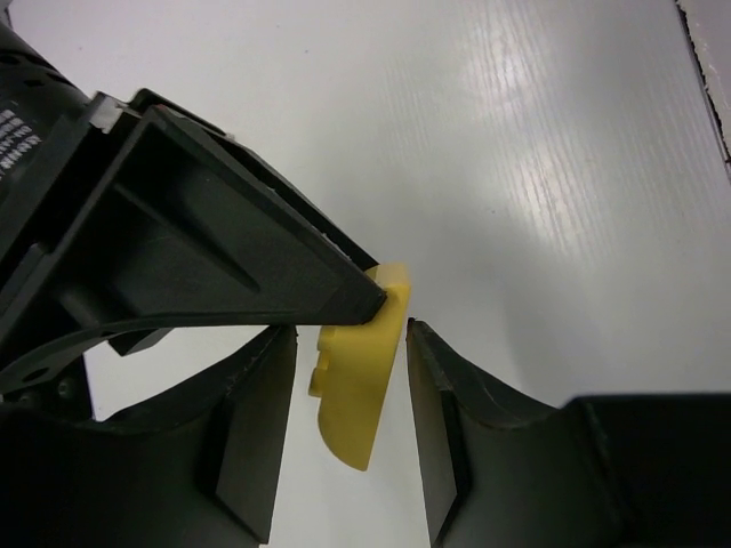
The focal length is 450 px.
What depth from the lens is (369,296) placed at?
0.127 m

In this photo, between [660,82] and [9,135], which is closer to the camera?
[9,135]

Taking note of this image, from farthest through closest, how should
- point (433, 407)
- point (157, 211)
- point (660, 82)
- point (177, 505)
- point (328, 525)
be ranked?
point (328, 525) > point (660, 82) > point (157, 211) > point (433, 407) > point (177, 505)

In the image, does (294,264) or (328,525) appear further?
(328,525)

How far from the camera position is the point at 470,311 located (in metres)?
0.315

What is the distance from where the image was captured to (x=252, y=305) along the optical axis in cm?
13.2

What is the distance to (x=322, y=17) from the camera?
360mm

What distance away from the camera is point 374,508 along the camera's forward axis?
1.215ft

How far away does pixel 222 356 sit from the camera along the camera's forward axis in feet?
1.489

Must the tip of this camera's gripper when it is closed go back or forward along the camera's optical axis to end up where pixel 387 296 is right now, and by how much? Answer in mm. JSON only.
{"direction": "back", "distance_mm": 20}

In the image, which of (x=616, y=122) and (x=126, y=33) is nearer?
(x=616, y=122)

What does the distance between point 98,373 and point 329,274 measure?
1.919ft

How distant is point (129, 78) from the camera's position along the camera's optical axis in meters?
0.499

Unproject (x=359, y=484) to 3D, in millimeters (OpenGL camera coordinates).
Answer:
(-9, -178, -377)

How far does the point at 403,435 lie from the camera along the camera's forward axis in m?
0.351

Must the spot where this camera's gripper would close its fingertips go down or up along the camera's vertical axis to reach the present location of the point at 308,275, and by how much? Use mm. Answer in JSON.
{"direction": "up", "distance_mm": 18}

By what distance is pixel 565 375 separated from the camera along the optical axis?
0.936 ft

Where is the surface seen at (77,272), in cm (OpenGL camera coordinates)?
(-8.7, 0.1, -13.2)

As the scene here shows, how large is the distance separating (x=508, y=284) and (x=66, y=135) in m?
0.254

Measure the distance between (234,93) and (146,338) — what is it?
12.03 inches

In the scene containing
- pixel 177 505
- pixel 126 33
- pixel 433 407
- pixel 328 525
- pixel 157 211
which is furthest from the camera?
pixel 126 33

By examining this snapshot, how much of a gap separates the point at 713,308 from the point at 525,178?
0.419ft

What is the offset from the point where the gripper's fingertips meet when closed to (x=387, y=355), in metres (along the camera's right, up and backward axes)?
(0.012, -0.005, 0.017)

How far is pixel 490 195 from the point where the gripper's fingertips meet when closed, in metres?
0.190

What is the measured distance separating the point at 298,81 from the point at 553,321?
10.94 inches

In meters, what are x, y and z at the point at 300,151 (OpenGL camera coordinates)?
(-0.059, 0.105, -0.381)

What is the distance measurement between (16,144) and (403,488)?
1.087 ft
